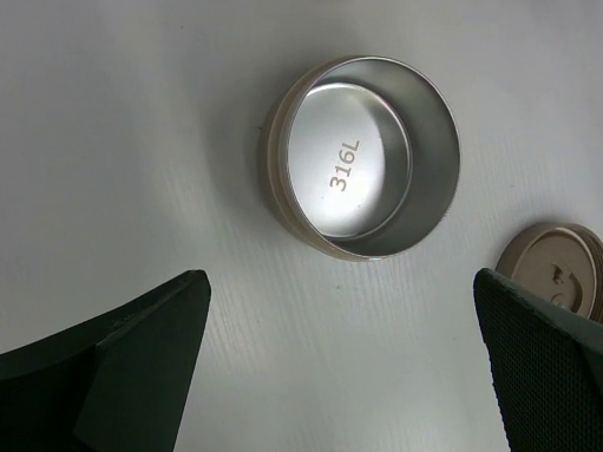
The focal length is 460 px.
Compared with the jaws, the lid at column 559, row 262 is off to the right.
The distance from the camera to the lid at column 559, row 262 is 37.2cm.
